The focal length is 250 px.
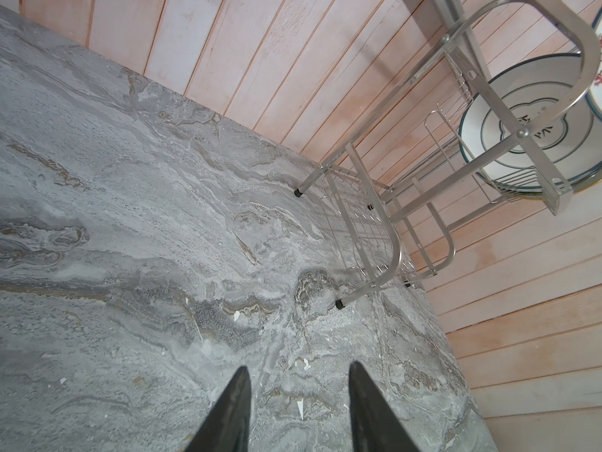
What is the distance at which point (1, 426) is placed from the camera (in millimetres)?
162

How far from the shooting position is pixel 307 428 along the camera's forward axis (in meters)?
0.30

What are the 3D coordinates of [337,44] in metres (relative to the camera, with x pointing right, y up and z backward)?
(0.066, 0.311, -0.475)

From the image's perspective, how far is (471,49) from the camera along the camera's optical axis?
1.670 feet

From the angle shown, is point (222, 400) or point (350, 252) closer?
point (222, 400)

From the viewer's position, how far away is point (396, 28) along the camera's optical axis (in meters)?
0.48

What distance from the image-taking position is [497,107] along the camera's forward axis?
30.7 cm

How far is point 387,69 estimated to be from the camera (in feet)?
1.78

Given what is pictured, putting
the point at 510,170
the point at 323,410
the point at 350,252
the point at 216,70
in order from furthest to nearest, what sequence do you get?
the point at 350,252 > the point at 216,70 > the point at 510,170 > the point at 323,410

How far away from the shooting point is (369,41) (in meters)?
0.49

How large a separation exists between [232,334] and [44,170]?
0.25 metres

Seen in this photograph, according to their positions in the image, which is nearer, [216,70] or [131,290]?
[131,290]

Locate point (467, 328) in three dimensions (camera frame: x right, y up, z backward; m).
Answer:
(0.466, -0.268, -0.703)

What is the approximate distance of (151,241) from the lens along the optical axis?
0.947ft

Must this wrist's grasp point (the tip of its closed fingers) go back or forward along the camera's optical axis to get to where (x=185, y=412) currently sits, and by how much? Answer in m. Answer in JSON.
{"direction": "forward", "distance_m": 0.138}

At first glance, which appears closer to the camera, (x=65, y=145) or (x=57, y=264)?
(x=57, y=264)

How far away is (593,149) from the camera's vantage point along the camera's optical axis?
1.269 ft

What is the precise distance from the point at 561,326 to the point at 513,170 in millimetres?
449

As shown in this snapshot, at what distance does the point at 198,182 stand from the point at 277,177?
180 mm

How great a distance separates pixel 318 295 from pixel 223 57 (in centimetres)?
40.8

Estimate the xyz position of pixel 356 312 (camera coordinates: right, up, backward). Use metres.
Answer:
(0.103, -0.152, -0.470)

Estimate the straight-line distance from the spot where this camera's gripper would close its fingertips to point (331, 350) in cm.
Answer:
32.1

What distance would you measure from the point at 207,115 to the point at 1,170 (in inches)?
11.74

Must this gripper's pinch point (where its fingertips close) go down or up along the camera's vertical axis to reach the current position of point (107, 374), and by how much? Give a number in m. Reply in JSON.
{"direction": "down", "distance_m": 0.064}

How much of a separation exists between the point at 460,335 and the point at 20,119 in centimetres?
95.1

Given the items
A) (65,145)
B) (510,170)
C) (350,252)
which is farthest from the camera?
(350,252)

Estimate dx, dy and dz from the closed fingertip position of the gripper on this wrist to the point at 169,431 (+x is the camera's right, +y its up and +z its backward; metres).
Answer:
(-0.114, -0.115, -0.124)
